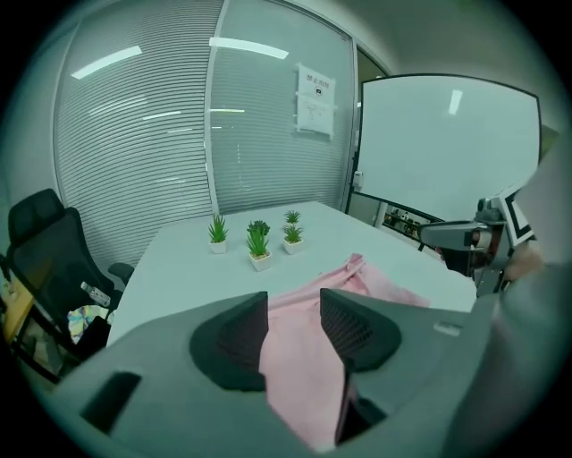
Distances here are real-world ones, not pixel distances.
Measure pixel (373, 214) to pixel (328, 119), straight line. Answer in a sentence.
The real-world distance between pixel (373, 214) and pixel (328, 119) is approximately 60.0in.
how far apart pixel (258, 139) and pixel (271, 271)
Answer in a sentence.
From pixel (258, 139) to pixel (271, 271) it is 29.1in.
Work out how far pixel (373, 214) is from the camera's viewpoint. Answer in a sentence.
Measured from the camera, pixel (373, 214) is 72.4in away.
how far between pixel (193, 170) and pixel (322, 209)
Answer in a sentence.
Measured in 3D, the distance from pixel (193, 170) to pixel (322, 209) is 30.6in.
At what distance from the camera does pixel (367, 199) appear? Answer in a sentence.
Pixel (367, 199) sits 63.5in from the camera.
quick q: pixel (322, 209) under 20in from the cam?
No.
